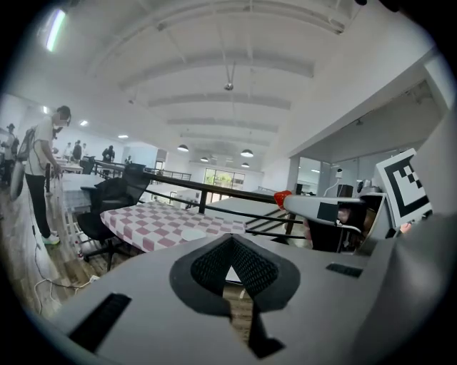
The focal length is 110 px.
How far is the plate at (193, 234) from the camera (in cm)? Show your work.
Actual span ≈ 14.9 cm
Opposite edges: (181, 234), (206, 234)
Span in the image = 206 - 181 = 25 px
Depth = focal length · actual span / span in the image = 110 · 14.9 / 25 = 65.6 cm
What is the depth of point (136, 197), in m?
0.97
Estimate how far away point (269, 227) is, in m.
2.41
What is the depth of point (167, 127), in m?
4.38
